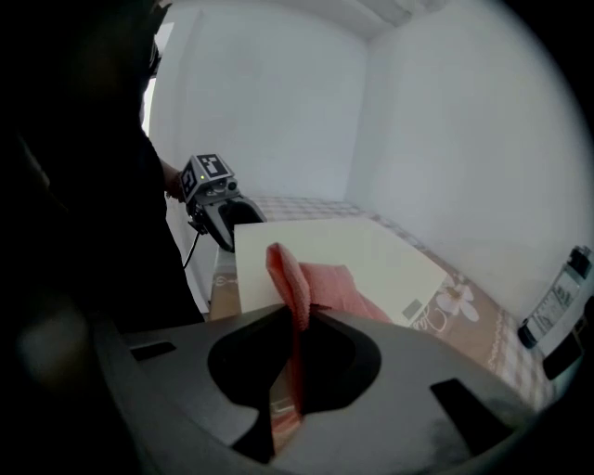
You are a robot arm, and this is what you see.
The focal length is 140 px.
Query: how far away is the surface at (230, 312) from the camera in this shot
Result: That's 15.4 centimeters.
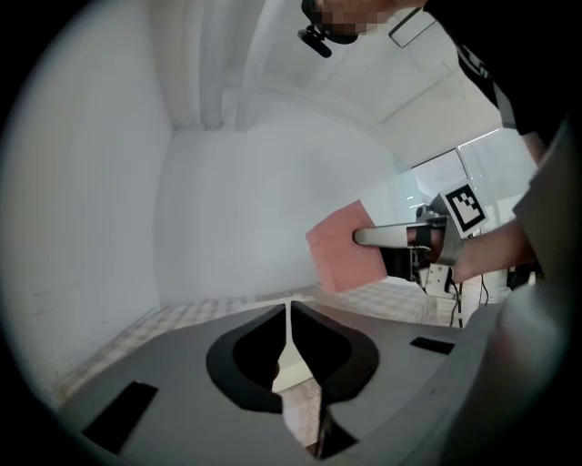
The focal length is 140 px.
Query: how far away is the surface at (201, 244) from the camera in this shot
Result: That's 67.2 centimeters.
